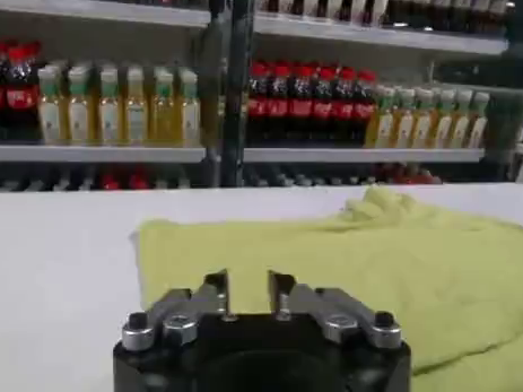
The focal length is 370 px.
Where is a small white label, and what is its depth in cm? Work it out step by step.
Position in the image: (79, 111)
Endpoints: (78, 103), (78, 142)
Size in the image = 142 - 103 = 39 px
True size ≈ 10.3 cm
Distance from the camera = focal length · true size / size in the image = 370 · 10.3 / 39 = 97.7 cm
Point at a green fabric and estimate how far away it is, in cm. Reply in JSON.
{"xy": [478, 279], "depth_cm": 38.0}
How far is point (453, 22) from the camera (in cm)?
118.0
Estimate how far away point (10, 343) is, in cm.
25.1
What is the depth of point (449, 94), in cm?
122.0
